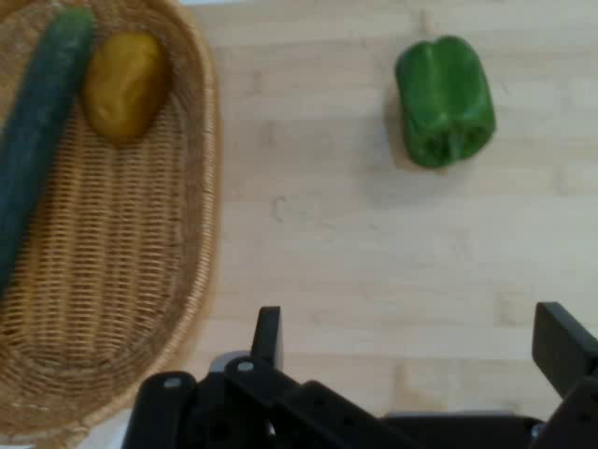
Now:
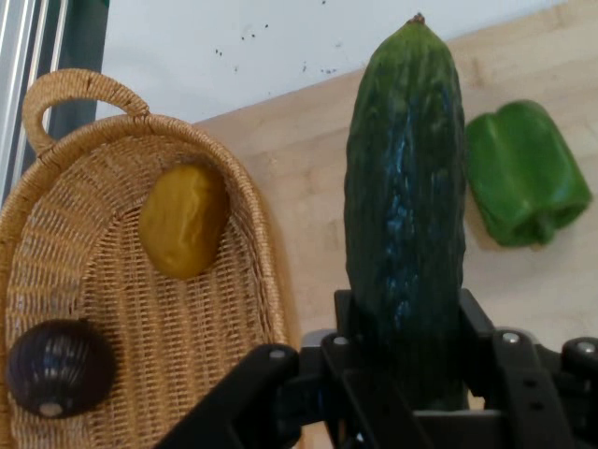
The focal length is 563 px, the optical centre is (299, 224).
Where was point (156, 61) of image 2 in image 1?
out of view
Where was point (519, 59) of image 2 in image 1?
[460, 18]
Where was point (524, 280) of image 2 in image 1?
[425, 196]
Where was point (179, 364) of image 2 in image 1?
[94, 220]
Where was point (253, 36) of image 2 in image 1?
out of view
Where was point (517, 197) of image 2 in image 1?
[437, 109]
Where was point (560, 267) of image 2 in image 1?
[455, 190]
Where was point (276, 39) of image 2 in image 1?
out of view
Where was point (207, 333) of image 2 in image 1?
[129, 197]
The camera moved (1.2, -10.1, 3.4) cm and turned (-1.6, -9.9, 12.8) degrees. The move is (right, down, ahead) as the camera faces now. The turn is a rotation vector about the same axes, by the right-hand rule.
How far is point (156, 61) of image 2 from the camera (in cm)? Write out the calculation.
In image 1: out of view, so can't triangulate
Estimated depth ≈ 56.4 cm
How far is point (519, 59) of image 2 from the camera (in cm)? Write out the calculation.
In image 1: (460, 18)
Lens distortion: small
With the camera's turn undone = (460, 18) rotated by (1.6, 9.9, -12.8) degrees = (517, -57)
Disparity in y = -57 - 59 = -116 px
Pixels from centre = -57 - 224 = -281 px
Depth = (focal length × move down - pixels from centre × move ahead) / disparity = (563 × (-10.1) - (-281) × 3.4) / (-116) = (-5686.3 - (-955.4)) / (-116) = -4730.9 / (-116) = 40.8 cm
